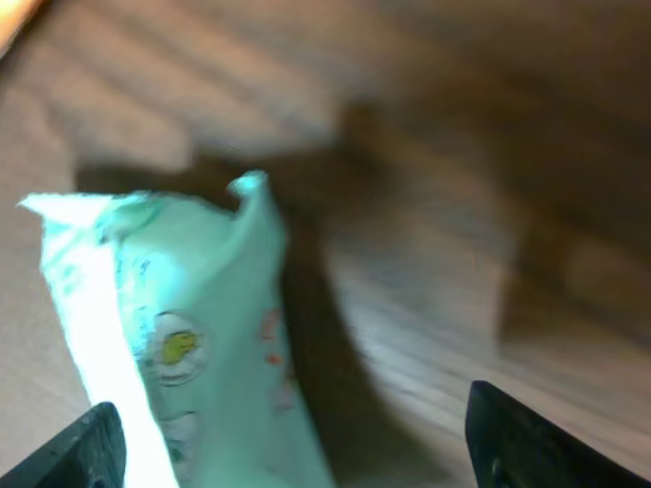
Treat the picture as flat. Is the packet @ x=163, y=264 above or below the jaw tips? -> above
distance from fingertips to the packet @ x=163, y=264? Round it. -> 4 cm
